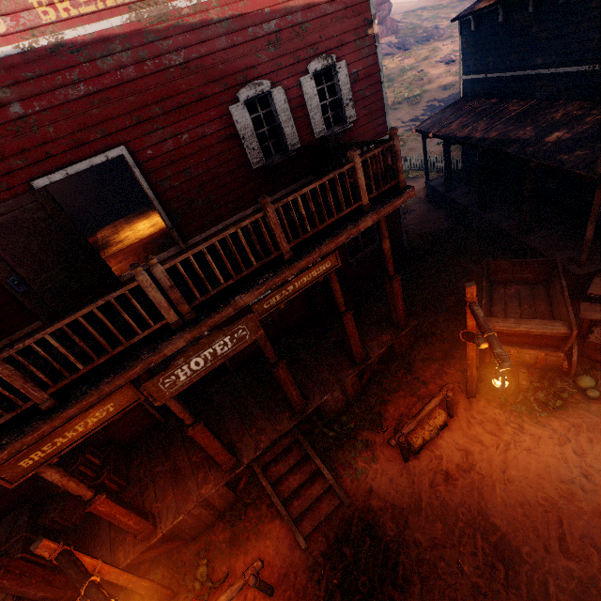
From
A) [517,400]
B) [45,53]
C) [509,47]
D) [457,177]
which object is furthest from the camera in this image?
[457,177]

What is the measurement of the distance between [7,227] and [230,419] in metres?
5.99

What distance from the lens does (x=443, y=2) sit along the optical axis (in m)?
58.8

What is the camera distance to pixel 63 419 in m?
4.06

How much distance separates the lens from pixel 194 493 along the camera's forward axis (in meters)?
6.57

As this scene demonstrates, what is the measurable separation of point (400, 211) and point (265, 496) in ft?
31.7

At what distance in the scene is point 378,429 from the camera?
7.39m

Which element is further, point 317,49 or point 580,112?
point 580,112

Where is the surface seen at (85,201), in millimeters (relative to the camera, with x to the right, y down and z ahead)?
(-11001, -5079, 15406)

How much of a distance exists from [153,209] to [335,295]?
9.63 metres

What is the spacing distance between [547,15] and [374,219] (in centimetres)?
921

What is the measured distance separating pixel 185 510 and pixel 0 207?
661 centimetres

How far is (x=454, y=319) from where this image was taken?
30.1ft

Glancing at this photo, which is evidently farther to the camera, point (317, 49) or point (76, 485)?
point (317, 49)

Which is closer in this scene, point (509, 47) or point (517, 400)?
point (517, 400)

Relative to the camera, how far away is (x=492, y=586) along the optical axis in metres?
4.82

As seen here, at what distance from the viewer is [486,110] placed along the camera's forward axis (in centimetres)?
1139

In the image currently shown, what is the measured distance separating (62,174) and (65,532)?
25.5 feet

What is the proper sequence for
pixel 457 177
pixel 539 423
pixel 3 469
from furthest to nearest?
pixel 457 177 > pixel 539 423 > pixel 3 469

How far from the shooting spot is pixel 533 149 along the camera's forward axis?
26.3ft

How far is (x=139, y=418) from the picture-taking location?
8195mm

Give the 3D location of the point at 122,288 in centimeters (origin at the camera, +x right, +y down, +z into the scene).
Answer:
(-238, -16, 403)

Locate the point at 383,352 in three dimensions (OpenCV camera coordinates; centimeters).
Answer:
(239, 150, 862)
